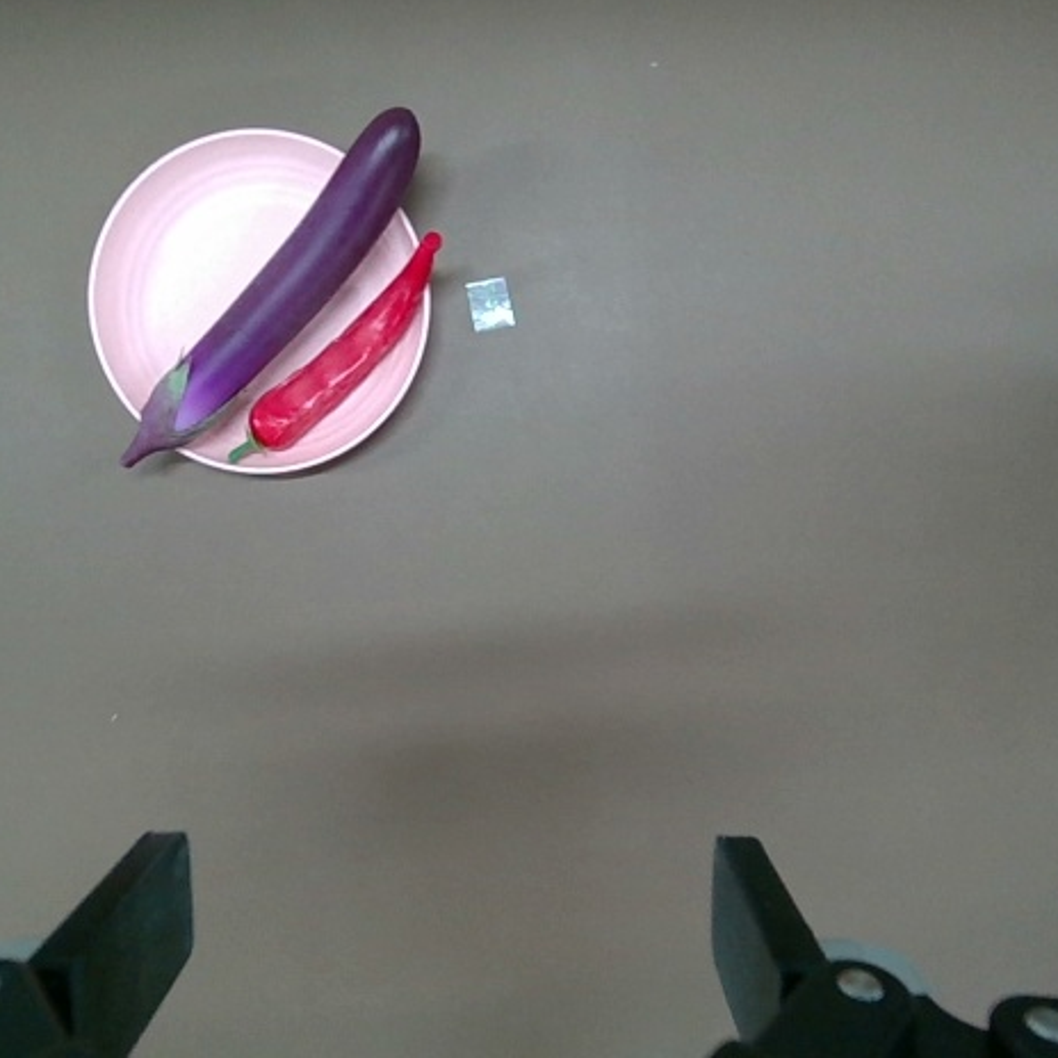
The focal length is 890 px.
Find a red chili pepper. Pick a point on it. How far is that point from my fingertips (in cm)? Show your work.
Where the fingertips would meet: at (455, 854), depth: about 16.4 cm
Red chili pepper: at (288, 409), depth: about 51.1 cm
Forward = object depth - fingertip depth = 51.1 - 16.4 = 34.7 cm
Right of the fingertips: about -11.8 cm
Down from the fingertips: about -12.7 cm
Straight-line distance = sqrt(forward^2 + right^2 + down^2) = sqrt(34.7^2 + (-11.8)^2 + (-12.7)^2) = 38.8 cm
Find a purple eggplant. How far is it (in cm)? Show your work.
Location: (359, 201)
Opposite edges: (153, 453), (418, 127)
Size in pixels = sqrt((418 - 153)^2 + (453 - 127)^2) = 420 px
Real size: about 23.2 cm
Depth = focal length * real size / size in pixels = 890 * 23.2 / 420 = 49.2 cm
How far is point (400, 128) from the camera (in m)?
0.465
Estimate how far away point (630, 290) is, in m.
0.539
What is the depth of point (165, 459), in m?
0.542
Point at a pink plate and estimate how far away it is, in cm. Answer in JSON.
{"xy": [192, 231], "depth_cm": 52.5}
